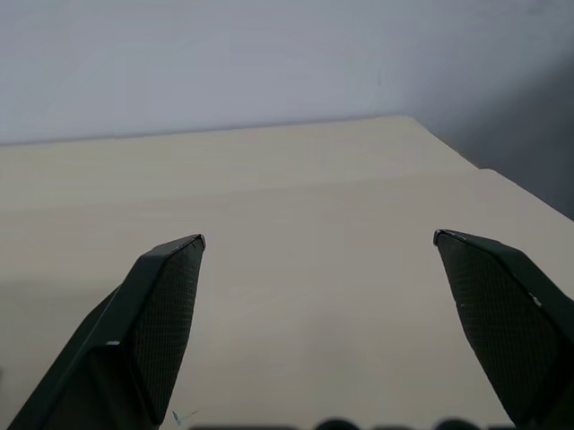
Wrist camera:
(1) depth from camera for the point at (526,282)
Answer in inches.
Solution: Around 2.7 in.
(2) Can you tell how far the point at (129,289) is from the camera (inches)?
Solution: 2.7 in, roughly.
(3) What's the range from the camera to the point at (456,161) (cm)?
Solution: 45.4 cm or so.
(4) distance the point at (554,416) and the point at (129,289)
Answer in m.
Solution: That's roughly 0.082 m.
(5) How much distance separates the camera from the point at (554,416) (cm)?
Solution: About 6.3 cm.
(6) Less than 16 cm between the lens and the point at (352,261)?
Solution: No.
